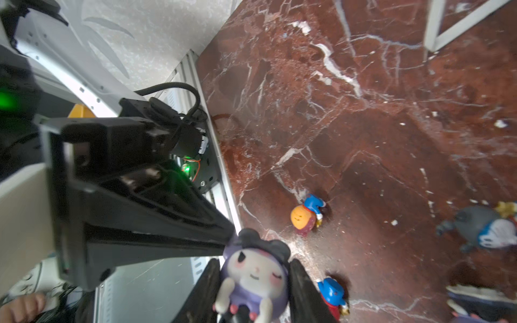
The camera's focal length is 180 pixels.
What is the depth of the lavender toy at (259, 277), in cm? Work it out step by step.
Actual span ≈ 3.1 cm
Edge pixels: (221, 270), (287, 282)
Span in the image = √((287 − 221)² + (282 − 270)²) = 67 px
Depth = focal length × actual span ÷ span in the image = 180 × 3.1 ÷ 67 = 8.3 cm
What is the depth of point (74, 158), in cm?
9.7
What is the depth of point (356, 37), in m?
0.247
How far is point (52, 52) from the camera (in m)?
0.266
